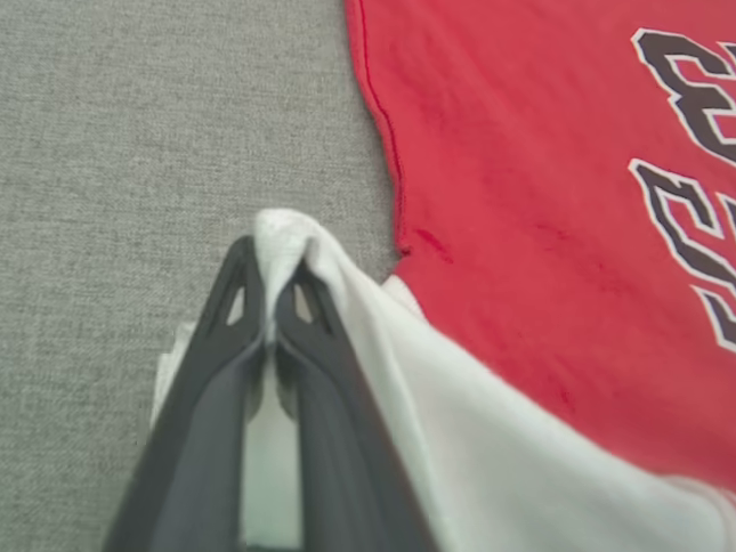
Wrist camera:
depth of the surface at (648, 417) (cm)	15.1
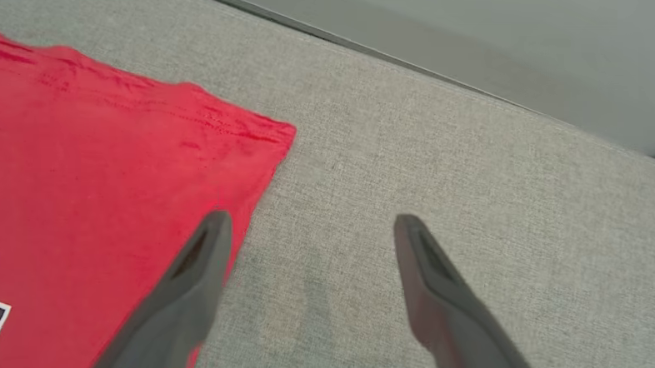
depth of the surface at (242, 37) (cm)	28.5
